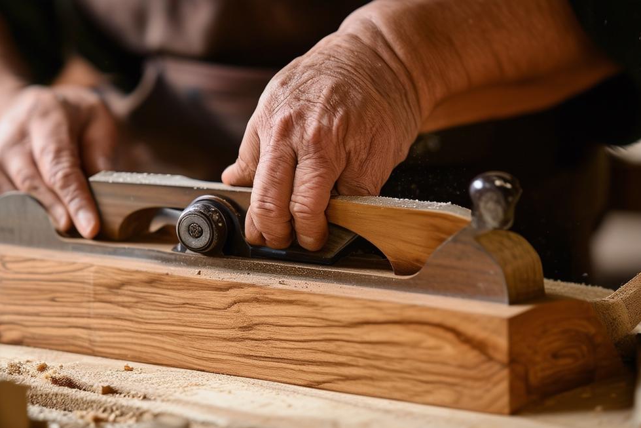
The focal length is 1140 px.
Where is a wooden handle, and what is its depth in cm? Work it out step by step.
Position in the image: (350, 213)
Edge pixels: (93, 191), (463, 225)
Apparent size = √((463 - 93)² + (225 - 191)²) = 372 px
Actual size ≈ 20.0 cm
Depth = focal length · actual size / apparent size = 1140 · 20.0 / 372 = 61.3 cm
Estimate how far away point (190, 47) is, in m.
0.888
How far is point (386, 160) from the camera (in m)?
0.656
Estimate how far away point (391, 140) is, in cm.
65.8
